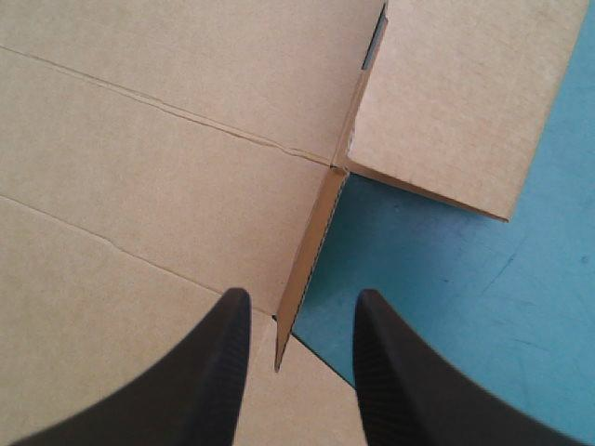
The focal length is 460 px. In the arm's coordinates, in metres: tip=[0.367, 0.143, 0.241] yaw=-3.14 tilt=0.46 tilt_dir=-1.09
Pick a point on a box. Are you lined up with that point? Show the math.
Box: pixel (184, 138)
Spot straight below the gripper: (355, 268)
Offset right in the image ≈ -0.112 m
Offset up in the image ≈ 0.078 m
Image right, in the arm's axes = (cos(yaw), sin(yaw)) = (cos(-3.14), sin(-3.14)) = (-1.000, -0.002)
Image up, in the arm's axes = (-sin(yaw), cos(yaw)) = (0.002, -1.000)
Move = offset right × image right + offset up × image up = -0.112 × (-1.000, -0.002) + 0.078 × (0.002, -1.000) = (0.112, -0.078) m
New position = tip + move = (0.367, 0.143) + (0.112, -0.078) = (0.479, 0.065) m
Distance to move = √(0.112² + (-0.078)²) = 0.136 m
Lined up (within 0.02 m)? 0.136 ≥ 0.02, so no
